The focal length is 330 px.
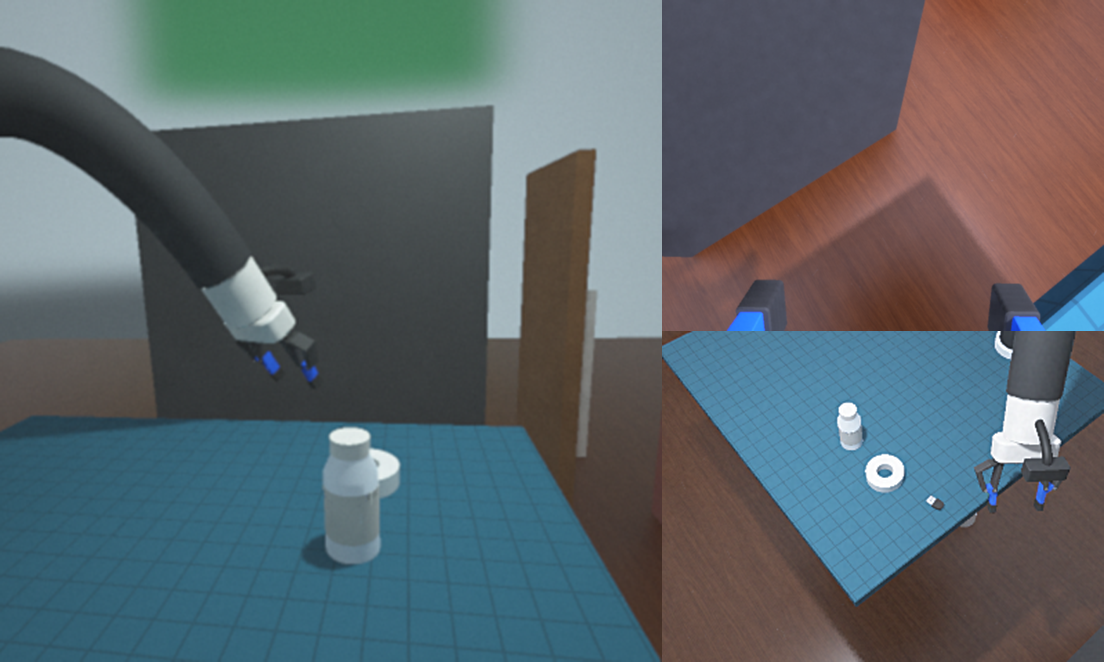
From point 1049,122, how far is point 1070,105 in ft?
0.347

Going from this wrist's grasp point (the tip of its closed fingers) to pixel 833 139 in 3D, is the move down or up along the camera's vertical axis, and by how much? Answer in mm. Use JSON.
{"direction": "up", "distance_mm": 112}

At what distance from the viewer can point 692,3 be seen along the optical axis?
1.031 feet

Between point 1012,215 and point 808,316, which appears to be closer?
point 808,316

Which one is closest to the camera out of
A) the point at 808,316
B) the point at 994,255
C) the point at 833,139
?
the point at 833,139

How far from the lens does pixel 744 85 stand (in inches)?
17.94

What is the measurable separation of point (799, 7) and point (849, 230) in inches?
27.35

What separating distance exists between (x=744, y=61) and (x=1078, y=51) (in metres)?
1.195

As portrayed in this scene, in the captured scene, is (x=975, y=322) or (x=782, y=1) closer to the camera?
(x=782, y=1)

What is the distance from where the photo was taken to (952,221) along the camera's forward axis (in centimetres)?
100.1

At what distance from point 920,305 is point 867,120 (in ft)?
1.748

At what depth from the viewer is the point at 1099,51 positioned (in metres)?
1.194

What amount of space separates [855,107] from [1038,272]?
0.714 meters

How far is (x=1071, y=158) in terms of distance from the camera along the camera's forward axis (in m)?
1.075

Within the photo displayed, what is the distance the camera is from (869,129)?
3.024 ft

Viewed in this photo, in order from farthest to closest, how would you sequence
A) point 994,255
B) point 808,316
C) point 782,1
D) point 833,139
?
point 994,255
point 808,316
point 833,139
point 782,1

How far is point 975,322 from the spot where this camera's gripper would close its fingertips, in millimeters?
935

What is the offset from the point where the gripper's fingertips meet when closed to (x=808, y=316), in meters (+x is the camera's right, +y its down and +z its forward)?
(-0.205, 0.365, 0.796)

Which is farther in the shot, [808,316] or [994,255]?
[994,255]

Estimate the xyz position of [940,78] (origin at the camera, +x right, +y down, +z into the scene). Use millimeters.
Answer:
(195, -294, 1133)

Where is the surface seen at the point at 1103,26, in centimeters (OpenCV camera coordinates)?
(80.8, -50.8, 122.5)

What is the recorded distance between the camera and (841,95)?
652mm

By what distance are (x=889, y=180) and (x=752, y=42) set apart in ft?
2.229

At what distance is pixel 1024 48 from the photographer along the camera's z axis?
3.884ft

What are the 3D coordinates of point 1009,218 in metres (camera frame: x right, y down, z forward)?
(0.383, 0.161, 1.011)

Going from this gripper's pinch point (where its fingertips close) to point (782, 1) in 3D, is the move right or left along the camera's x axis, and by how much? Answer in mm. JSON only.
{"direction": "left", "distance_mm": 114}

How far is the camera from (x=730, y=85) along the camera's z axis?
0.441 meters
